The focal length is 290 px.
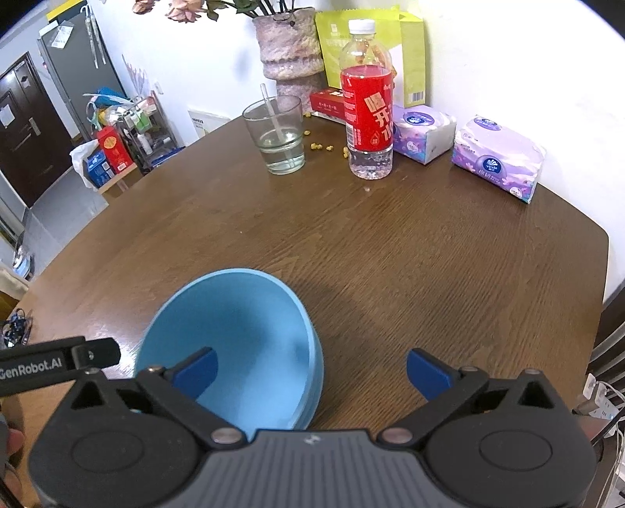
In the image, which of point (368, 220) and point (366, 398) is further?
point (368, 220)

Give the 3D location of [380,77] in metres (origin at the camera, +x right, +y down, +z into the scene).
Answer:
(0.076, -0.238, 0.269)

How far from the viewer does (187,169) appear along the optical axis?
1.663 ft

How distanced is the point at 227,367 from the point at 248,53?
0.860 metres

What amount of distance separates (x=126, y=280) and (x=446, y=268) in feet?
1.410

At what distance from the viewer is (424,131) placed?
35.4 cm

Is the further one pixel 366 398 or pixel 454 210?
pixel 454 210

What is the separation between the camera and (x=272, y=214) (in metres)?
0.386

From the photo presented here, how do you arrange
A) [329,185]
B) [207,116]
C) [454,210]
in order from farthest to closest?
[207,116] → [329,185] → [454,210]

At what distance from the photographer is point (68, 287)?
1.262 feet

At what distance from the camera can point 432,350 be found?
0.254 meters

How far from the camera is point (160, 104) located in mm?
1454

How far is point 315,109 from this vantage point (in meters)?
0.506

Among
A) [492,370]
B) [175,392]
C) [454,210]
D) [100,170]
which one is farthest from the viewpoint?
[100,170]

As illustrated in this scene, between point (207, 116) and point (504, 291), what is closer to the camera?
point (504, 291)

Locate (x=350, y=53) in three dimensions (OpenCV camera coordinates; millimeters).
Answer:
(42, -266, 257)

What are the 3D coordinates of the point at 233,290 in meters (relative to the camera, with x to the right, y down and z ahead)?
(-0.062, 0.006, 0.215)

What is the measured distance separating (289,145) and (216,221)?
0.155m

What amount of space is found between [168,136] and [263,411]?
6.894 feet

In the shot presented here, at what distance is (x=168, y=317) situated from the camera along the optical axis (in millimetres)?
220

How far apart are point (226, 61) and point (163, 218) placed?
0.710m

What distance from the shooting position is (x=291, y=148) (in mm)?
402

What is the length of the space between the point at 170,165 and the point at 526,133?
0.682m
